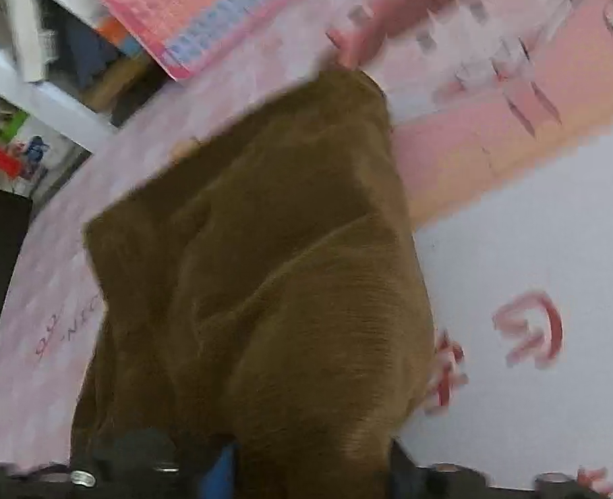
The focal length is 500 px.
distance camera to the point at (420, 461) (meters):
0.16
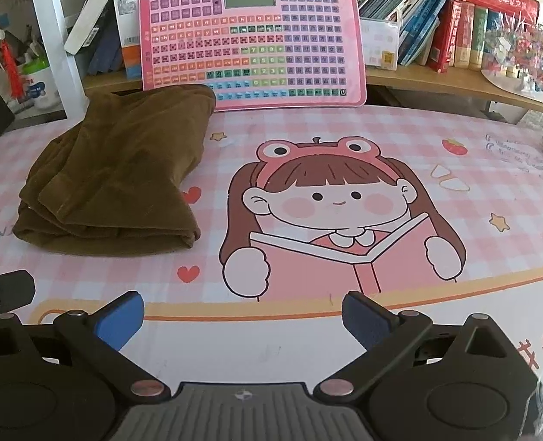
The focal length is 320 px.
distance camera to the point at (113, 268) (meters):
0.23
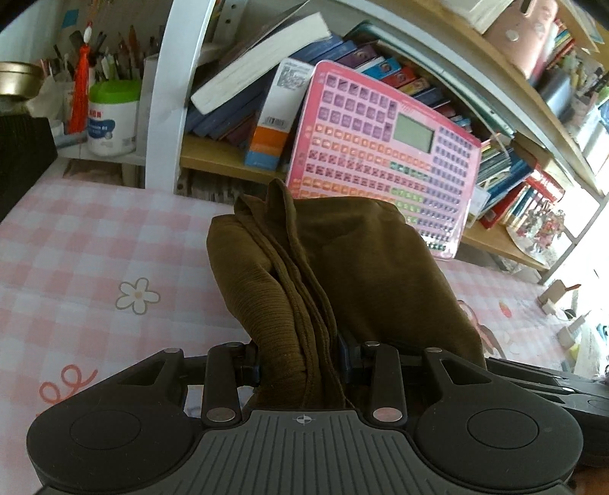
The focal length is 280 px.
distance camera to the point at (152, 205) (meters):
0.29
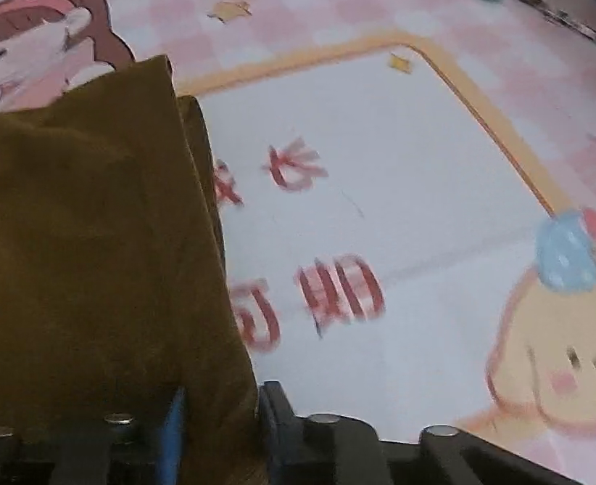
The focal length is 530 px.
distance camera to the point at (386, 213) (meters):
0.21
